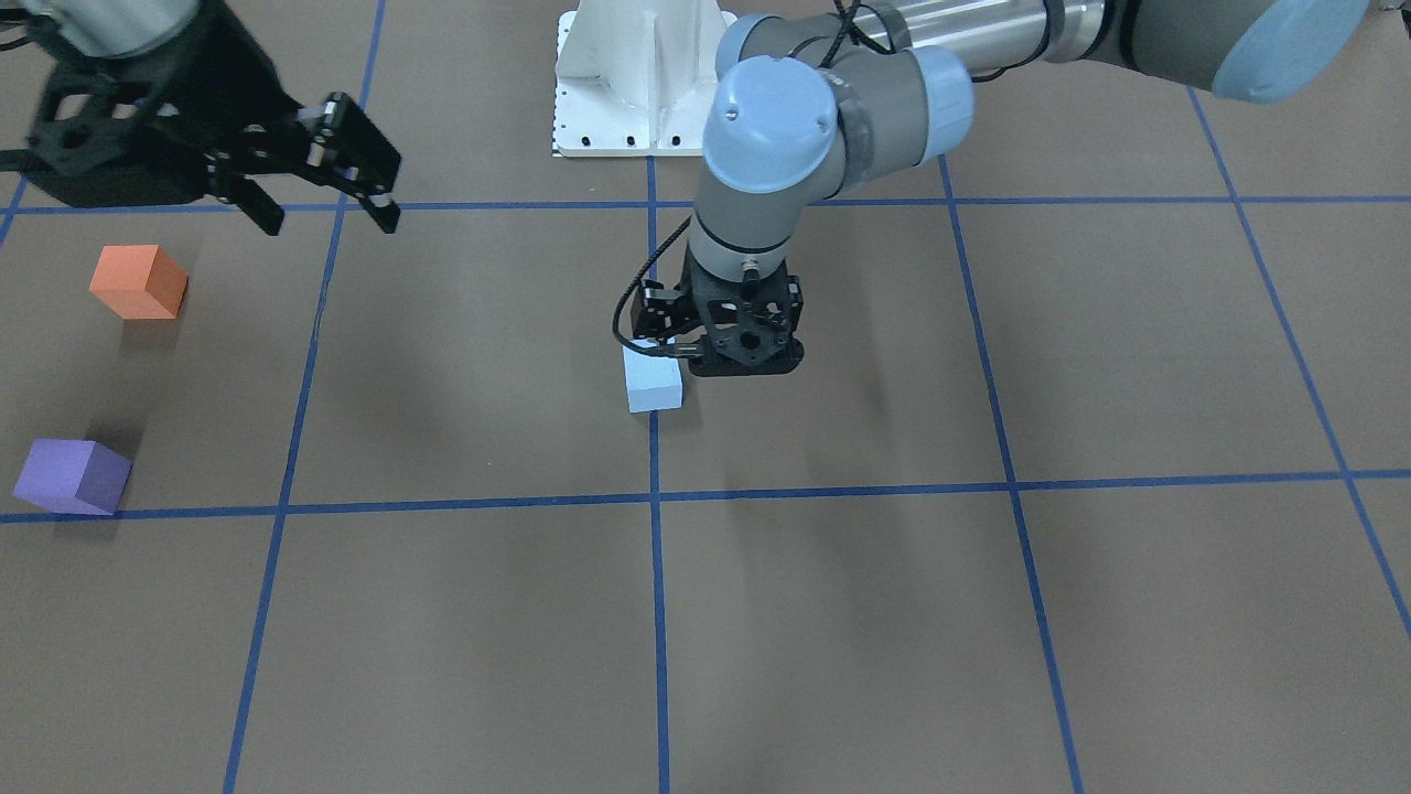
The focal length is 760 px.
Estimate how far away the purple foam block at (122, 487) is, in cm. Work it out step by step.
Endpoints: (114, 513), (130, 461)
Actual size ≈ 5.6 cm
Size in pixels = sqrt((130 - 114)^2 + (513 - 461)^2) = 54 px
Depth = focal length * actual size / size in pixels = 760 * 5.6 / 54 = 78.8 cm
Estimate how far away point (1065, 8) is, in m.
0.675
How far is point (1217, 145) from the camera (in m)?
1.088
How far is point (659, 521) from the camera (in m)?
0.823
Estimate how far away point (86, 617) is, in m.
0.756
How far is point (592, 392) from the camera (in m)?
0.883
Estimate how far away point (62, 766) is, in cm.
70.0
